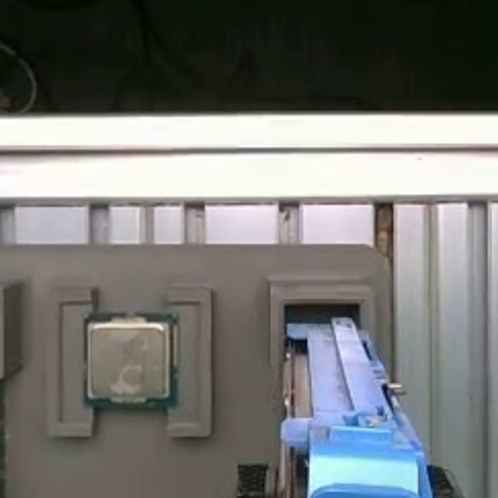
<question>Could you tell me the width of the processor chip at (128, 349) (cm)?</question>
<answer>3.5 cm</answer>
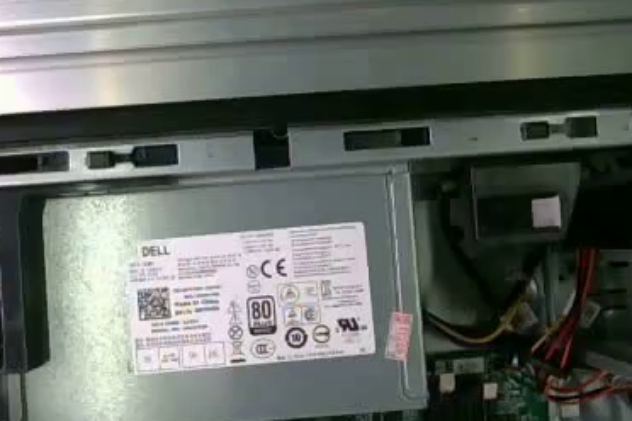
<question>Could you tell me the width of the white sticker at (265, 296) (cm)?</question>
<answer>4.2 cm</answer>
